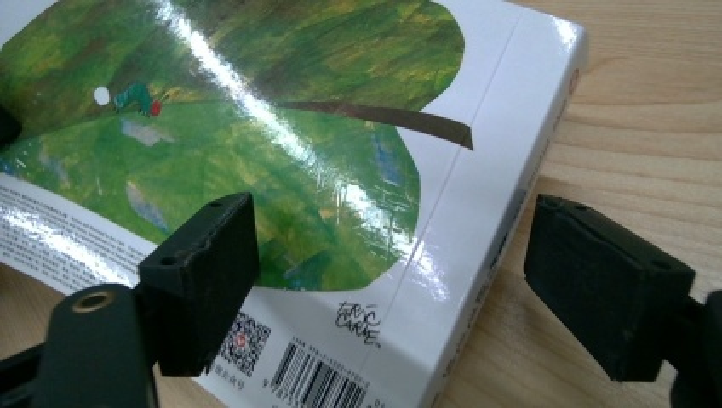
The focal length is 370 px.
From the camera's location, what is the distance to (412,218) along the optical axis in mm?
85

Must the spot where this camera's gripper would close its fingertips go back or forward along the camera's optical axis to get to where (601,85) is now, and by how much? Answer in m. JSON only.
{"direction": "forward", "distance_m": 0.027}

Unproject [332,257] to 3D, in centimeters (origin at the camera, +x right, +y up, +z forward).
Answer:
(-0.6, -1.3, 8.7)

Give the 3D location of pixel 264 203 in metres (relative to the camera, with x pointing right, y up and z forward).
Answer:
(-0.024, 0.000, 0.093)

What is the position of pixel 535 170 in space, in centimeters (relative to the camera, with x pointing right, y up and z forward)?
(4.1, 0.8, 8.7)

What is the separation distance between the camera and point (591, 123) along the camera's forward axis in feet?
0.436

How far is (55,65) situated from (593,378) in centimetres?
17.9

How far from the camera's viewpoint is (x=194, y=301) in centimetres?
6.1

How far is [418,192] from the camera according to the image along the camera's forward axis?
86 mm

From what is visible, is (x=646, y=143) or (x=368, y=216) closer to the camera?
(x=368, y=216)

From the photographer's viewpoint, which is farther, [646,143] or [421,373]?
[646,143]

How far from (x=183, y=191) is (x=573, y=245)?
93mm

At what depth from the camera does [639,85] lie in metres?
0.134

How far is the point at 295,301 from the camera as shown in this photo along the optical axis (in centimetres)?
8.7

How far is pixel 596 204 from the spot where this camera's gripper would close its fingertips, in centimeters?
6.7

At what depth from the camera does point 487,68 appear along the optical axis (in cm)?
8.9

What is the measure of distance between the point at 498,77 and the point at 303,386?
85 mm

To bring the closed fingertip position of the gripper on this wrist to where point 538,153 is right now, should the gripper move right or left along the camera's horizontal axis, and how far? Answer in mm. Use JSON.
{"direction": "right", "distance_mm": 33}

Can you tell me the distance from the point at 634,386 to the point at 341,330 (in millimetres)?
70

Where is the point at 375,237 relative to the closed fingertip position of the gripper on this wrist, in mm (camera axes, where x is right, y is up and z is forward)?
(-5, -1, -27)

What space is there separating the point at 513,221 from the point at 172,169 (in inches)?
3.45

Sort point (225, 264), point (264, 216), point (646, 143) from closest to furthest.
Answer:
point (225, 264) < point (264, 216) < point (646, 143)

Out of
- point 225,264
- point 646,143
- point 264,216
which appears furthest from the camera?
point 646,143

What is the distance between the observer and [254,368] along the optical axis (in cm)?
8.6

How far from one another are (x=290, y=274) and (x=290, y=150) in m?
0.031

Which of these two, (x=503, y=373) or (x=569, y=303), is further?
(x=503, y=373)

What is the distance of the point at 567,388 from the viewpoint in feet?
0.309
